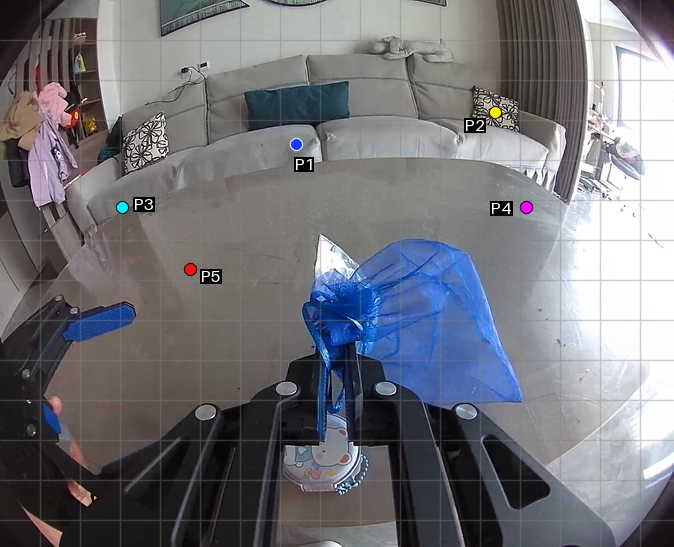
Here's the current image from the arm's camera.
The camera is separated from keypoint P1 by 111 centimetres.
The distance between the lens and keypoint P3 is 110 centimetres.
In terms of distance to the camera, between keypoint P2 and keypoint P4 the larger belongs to keypoint P2.
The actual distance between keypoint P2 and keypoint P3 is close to 255 centimetres.
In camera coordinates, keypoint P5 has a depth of 33 centimetres.
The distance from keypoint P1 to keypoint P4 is 103 centimetres.
